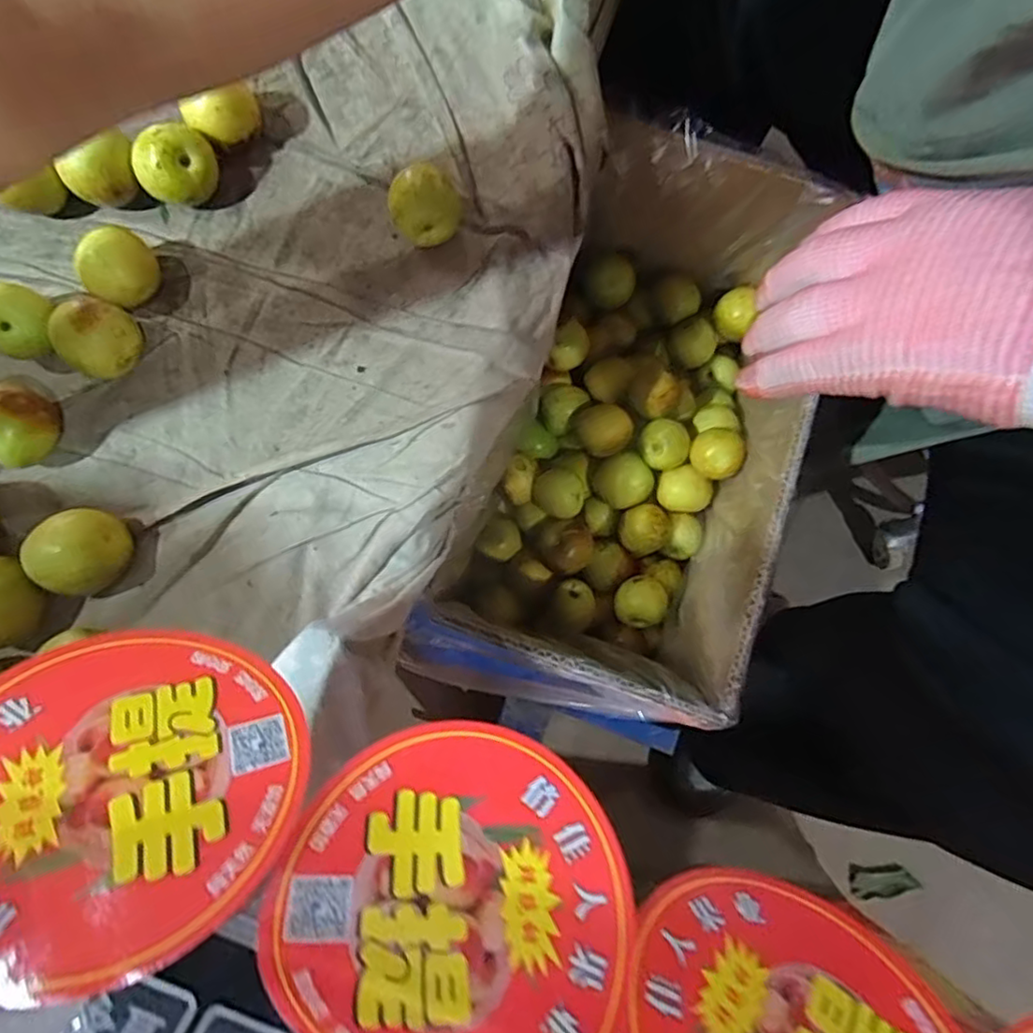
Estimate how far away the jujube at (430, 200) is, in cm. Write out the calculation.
Edge pixels: (425, 161), (425, 248)
Actual size ≈ 4.7 cm
Apparent size = 248 - 161 = 87 px
Focal length ≈ 630 px
Depth = focal length × actual size / apparent size = 630 × 4.7 / 87 = 34.0 cm
